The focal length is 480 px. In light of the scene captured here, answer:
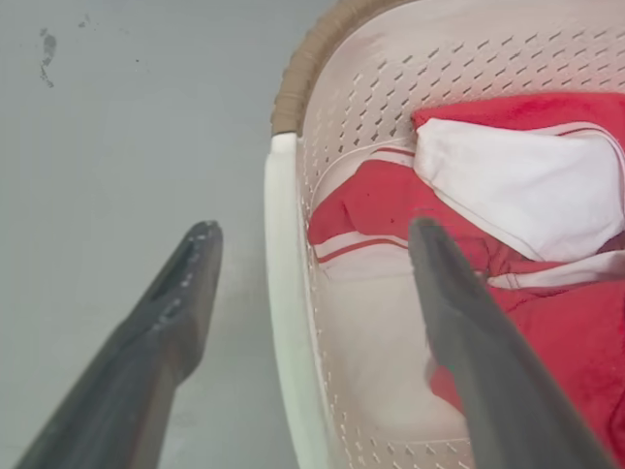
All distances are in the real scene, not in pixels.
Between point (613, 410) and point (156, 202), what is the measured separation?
27.9 centimetres

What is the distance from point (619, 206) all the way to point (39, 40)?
0.39 meters

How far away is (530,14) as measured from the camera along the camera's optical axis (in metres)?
0.20

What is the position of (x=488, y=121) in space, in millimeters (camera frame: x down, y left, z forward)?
(-66, -102, 269)

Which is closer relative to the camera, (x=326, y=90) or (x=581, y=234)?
(x=326, y=90)

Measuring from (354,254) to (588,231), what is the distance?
0.443 feet

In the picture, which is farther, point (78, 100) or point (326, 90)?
point (78, 100)

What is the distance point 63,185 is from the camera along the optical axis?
0.31 meters

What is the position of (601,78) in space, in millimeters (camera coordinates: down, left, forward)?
(-91, -168, 263)

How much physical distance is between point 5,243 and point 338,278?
0.21m

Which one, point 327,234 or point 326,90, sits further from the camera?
point 327,234

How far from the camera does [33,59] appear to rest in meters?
0.32

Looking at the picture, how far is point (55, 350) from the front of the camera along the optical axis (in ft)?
0.98

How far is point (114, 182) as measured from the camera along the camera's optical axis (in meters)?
0.31

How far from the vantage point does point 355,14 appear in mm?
168

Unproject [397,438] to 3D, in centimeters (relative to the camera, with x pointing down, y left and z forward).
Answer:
(11.8, -4.9, 28.1)

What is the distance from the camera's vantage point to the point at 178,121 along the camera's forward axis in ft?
1.04

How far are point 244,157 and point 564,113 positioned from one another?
7.90 inches

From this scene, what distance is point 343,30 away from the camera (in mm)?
170

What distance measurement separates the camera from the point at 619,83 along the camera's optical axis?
0.875 feet

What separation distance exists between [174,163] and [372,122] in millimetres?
136
